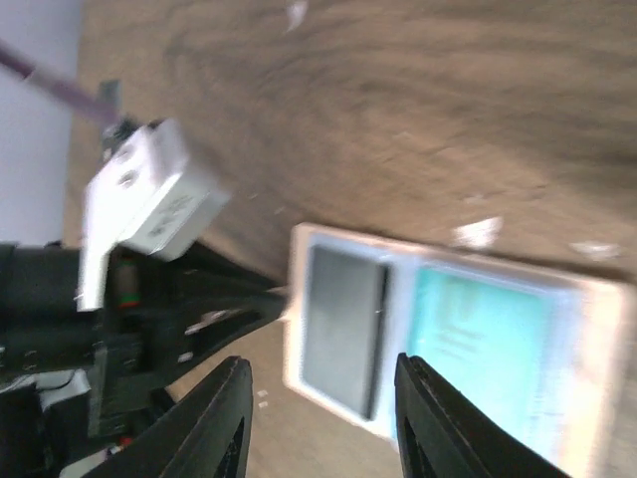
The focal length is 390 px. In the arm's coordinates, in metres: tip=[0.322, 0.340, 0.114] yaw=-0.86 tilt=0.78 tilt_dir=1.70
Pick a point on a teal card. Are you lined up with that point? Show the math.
Teal card: pixel (481, 333)
Where the gripper would land if lowered straight down: (460, 313)
Offset right in the picture ≈ 0.008 m
Offset up in the picture ≈ -0.007 m
Picture right, in the arm's axes = (cos(yaw), sin(yaw)) = (cos(-0.86), sin(-0.86)) = (0.652, -0.758)
Picture up, in the arm's axes = (-sin(yaw), cos(yaw)) = (0.758, 0.652)
Move = offset right · picture right + offset up · picture up = 0.008 · (0.652, -0.758) + (-0.007) · (0.758, 0.652) = (0.000, -0.011) m
New position = tip + move = (0.322, 0.340) + (0.000, -0.011) = (0.322, 0.329) m
Length of the move = √(0.000² + (-0.011)²) = 0.011 m
Lined up (within 0.02 m)? 0.011 < 0.02, so yes
